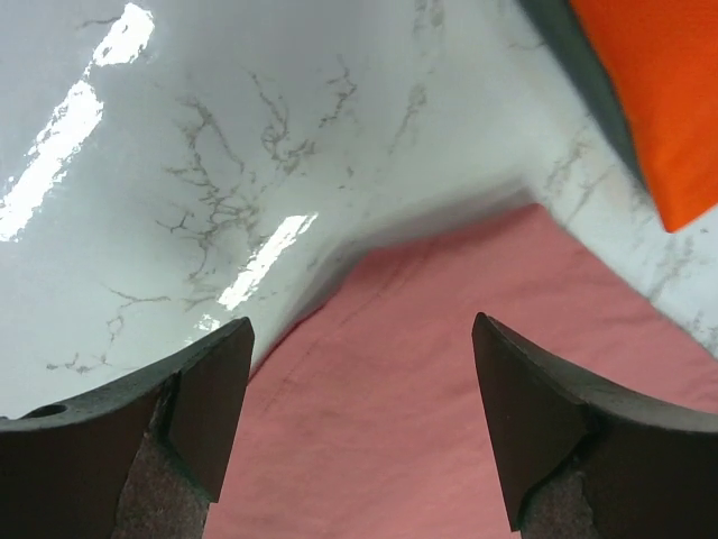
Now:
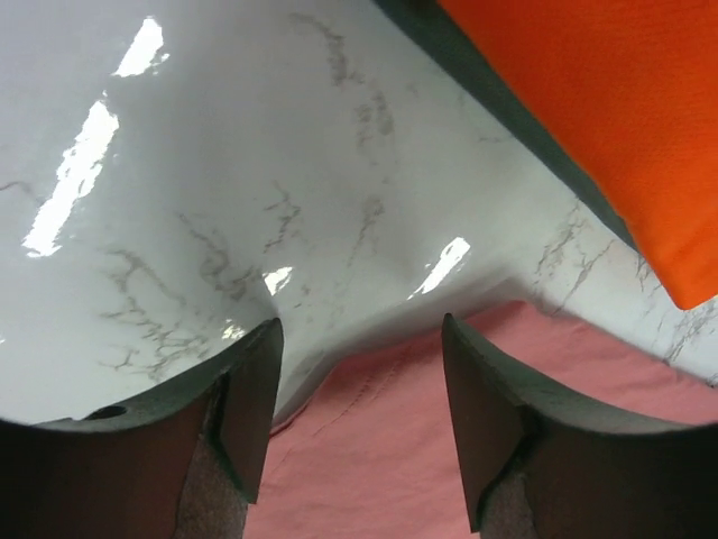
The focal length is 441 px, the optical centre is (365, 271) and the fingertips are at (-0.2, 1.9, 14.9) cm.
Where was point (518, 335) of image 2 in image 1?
[528, 243]
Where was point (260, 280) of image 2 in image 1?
[312, 155]
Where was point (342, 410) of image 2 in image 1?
[364, 306]
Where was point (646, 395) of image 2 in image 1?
[631, 332]
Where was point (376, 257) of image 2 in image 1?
[414, 148]
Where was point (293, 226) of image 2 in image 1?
[348, 104]
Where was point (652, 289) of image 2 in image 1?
[641, 222]
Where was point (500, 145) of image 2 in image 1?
[528, 54]
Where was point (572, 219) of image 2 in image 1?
[580, 138]
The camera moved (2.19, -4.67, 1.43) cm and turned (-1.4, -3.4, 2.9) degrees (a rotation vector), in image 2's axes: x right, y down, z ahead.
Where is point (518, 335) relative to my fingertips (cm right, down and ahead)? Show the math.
In image 1: (528, 243)
Lens distortion: small
Corrected for the turn = (528, 243) rotated by (1.4, 3.4, -2.9) degrees = (557, 222)
Disparity in y = 222 - 335 = -113 px
Pixels from centre = 222 - 271 = -49 px
Depth = (focal length · move down - pixels from centre · move ahead) / disparity = (441 · (-4.67) - (-49) · 1.43) / (-113) = (-2059.47 - (-70.07)) / (-113) = -1989.4 / (-113) = 17.6 cm
Right of the camera = (x - centre x) · depth / focal length = (518 - 365) · 17.6 / 441 = 6.1 cm
Down from the camera = (y - centre y) · depth / focal length = (335 - 271) · 17.6 / 441 = 2.6 cm
From the fingertips = (right, down, depth) - fingertips = (6.1, 2.6, 17.6) - (-0.2, 1.9, 14.9) = (6.3, 0.7, 2.7) cm
Between the fingers? no
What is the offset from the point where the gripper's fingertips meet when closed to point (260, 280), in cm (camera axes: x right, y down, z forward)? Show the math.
In image 1: (312, 155)
Lens distortion: small
Corrected for the turn = (312, 155) rotated by (1.4, 3.4, -2.9) degrees = (332, 146)
Disparity in y = 146 - 280 = -134 px
Pixels from centre = 146 - 271 = -125 px
Depth = (focal length · move down - pixels from centre · move ahead) / disparity = (441 · (-4.67) - (-125) · 1.43) / (-134) = (-2059.47 - (-178.75)) / (-134) = -1880.72 / (-134) = 14.0 cm
Right of the camera = (x - centre x) · depth / focal length = (260 - 365) · 14.0 / 441 = -3.3 cm
Down from the camera = (y - centre y) · depth / focal length = (280 - 271) · 14.0 / 441 = 0.3 cm
From the fingertips = (right, down, depth) - fingertips = (-3.3, 0.3, 14.0) - (-0.2, 1.9, 14.9) = (-3.1, -1.6, -0.9) cm
Between the fingers? maybe
